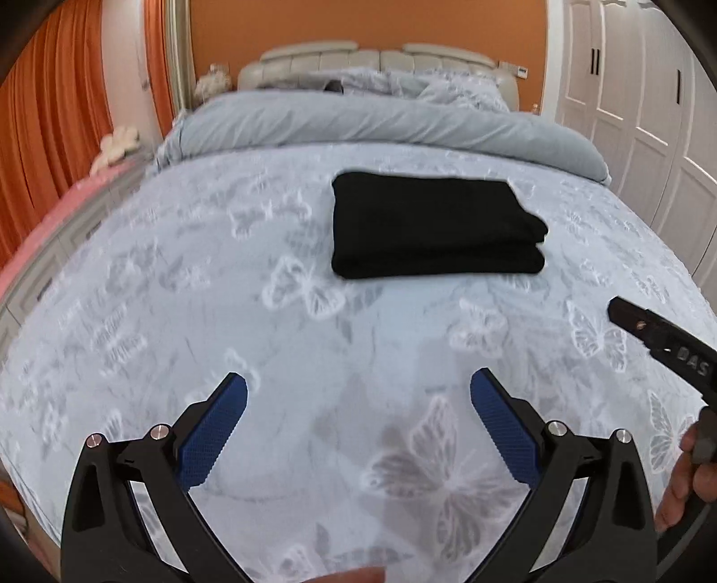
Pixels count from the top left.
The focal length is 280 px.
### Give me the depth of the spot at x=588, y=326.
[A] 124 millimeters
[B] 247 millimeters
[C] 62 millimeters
B

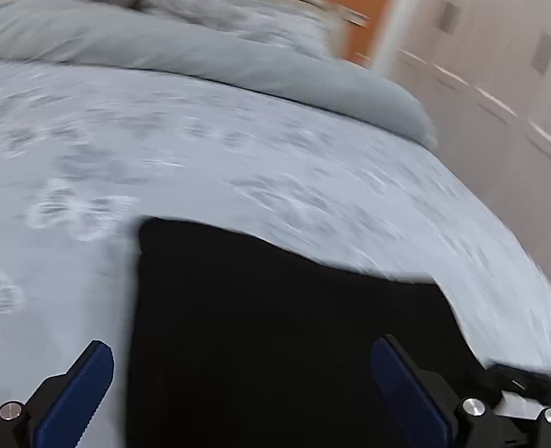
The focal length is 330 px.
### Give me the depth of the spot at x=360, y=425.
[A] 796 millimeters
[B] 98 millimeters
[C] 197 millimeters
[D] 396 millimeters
C

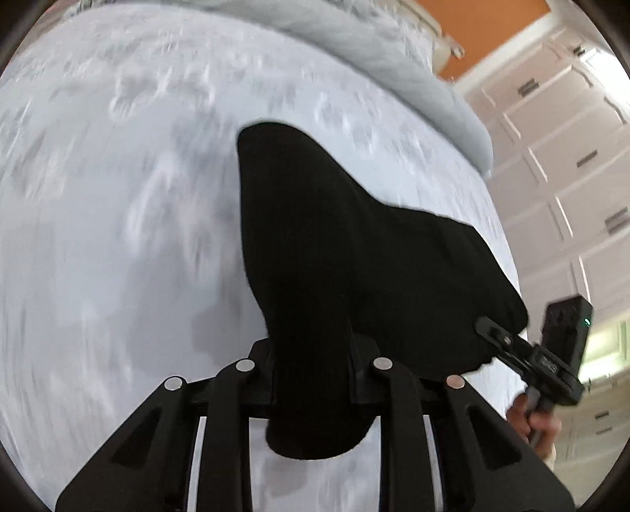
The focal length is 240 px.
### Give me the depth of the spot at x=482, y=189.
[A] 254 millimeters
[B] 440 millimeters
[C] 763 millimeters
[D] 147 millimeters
C

